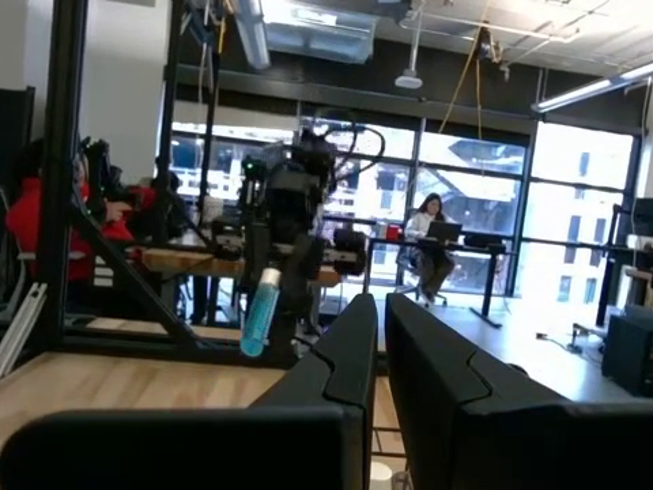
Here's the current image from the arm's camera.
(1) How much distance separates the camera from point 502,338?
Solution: 369.2 cm
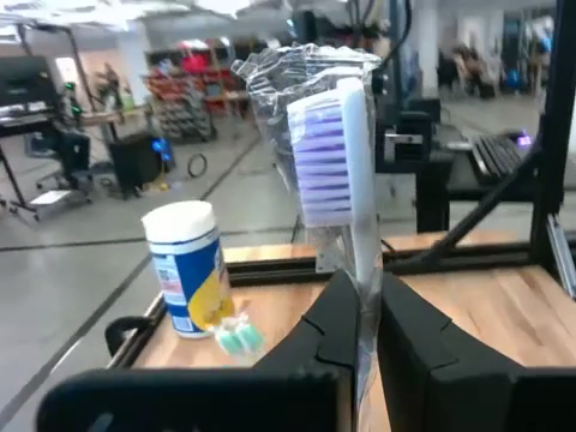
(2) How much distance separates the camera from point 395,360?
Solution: 7.5 cm
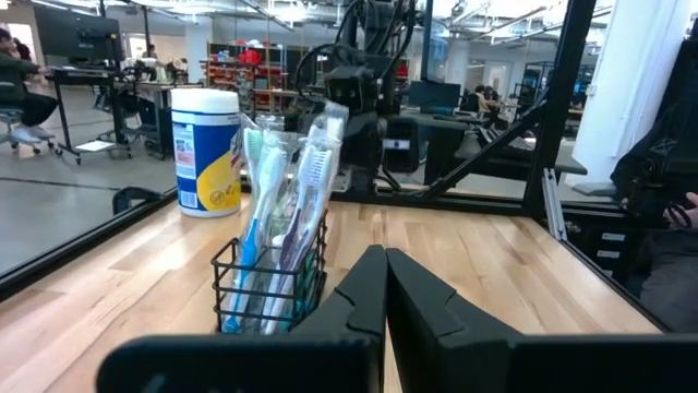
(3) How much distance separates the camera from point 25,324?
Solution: 37.7 cm
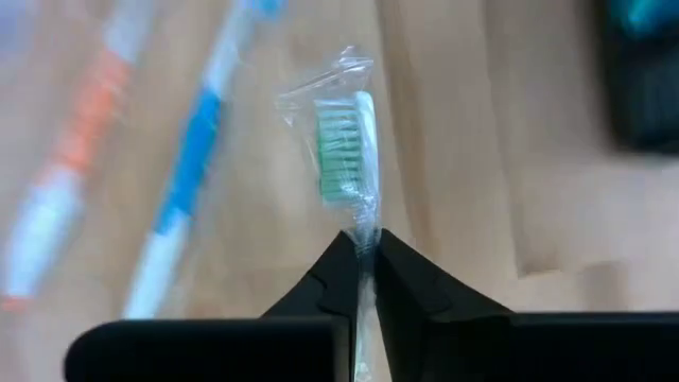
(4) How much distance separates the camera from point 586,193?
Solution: 14.5 cm
